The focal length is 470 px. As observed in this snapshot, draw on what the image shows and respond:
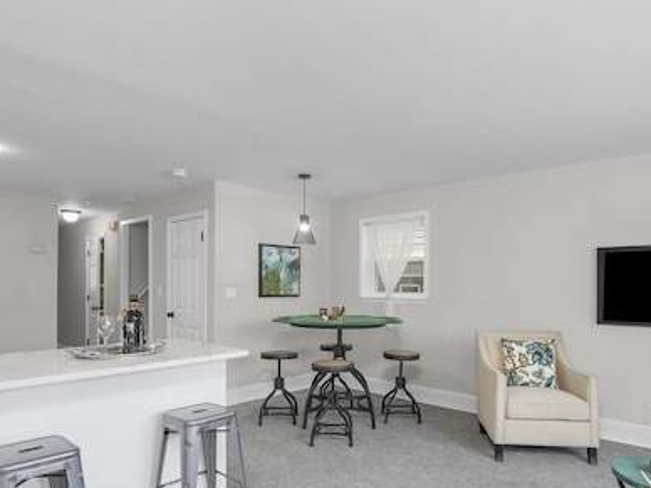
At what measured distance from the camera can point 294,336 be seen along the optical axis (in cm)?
567

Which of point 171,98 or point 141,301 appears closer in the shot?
point 171,98

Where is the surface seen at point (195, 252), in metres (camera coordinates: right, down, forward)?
(-1.43, 0.11, 5.34)

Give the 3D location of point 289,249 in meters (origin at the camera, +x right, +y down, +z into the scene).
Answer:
(-0.42, 0.08, 5.72)

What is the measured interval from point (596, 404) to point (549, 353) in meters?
0.66

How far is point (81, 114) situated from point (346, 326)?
251 centimetres

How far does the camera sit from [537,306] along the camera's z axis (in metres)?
4.24

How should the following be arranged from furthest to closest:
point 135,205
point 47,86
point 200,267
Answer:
point 135,205 → point 200,267 → point 47,86

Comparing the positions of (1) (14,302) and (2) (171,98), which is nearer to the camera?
(2) (171,98)

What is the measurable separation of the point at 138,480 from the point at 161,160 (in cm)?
274

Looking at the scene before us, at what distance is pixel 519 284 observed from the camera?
4.39 metres

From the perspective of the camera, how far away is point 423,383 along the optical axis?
5.06 metres

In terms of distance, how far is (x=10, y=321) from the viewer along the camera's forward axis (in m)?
5.81

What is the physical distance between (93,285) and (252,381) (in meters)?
3.94

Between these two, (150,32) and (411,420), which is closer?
(150,32)

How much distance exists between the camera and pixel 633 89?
2592 millimetres

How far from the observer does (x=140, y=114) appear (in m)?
3.21

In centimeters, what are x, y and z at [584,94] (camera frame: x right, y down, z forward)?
(151, -86, 268)

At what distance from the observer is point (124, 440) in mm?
2470

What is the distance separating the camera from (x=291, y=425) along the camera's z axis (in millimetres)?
4265

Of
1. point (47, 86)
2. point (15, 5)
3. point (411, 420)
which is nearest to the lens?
point (15, 5)

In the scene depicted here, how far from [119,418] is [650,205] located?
4.13 m

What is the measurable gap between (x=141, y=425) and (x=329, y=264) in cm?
388
